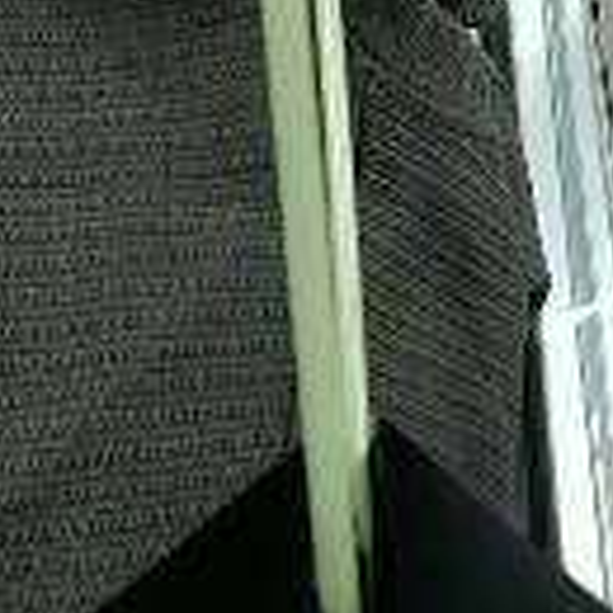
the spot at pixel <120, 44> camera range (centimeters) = 22.4
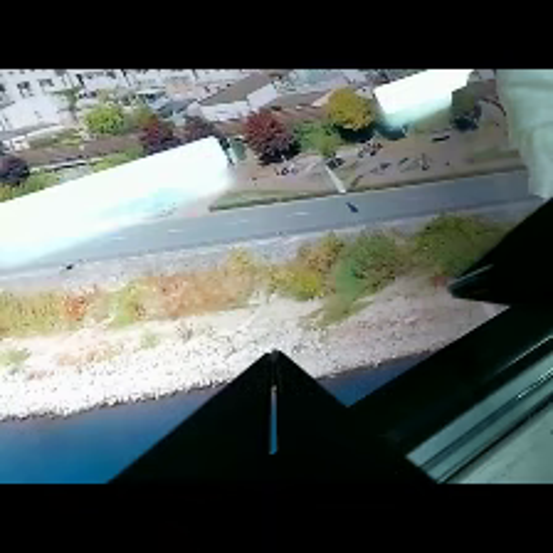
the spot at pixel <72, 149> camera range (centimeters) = 46.0
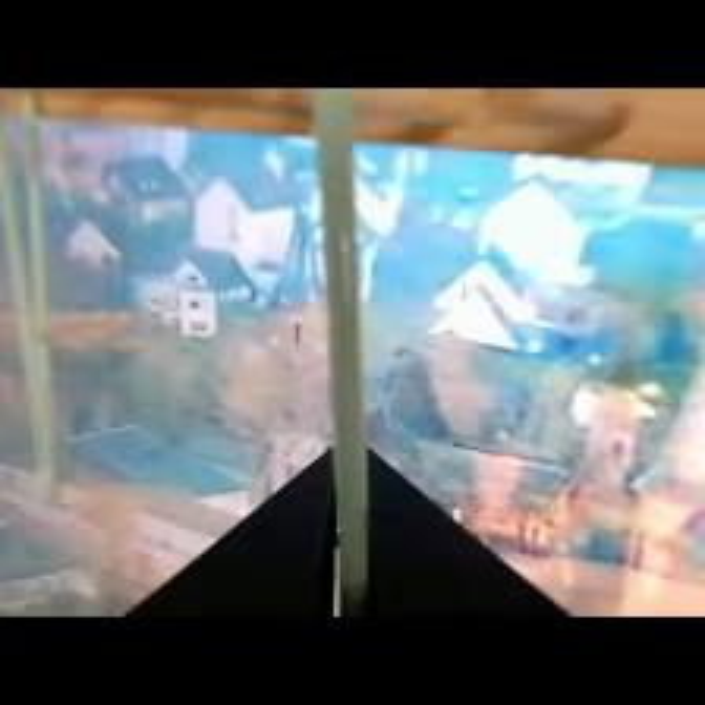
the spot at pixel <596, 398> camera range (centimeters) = 20.8
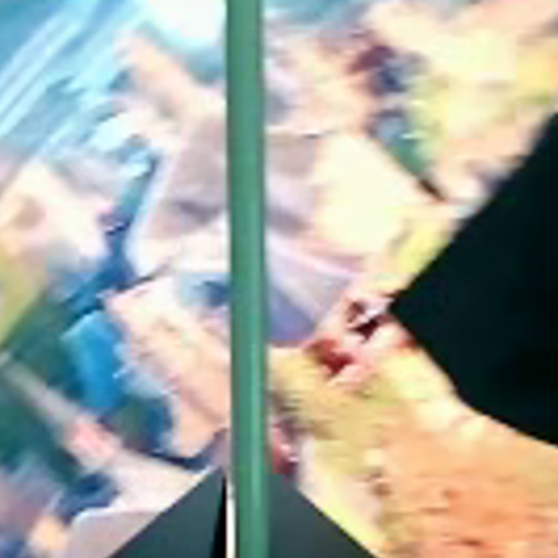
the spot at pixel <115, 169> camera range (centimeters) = 44.1
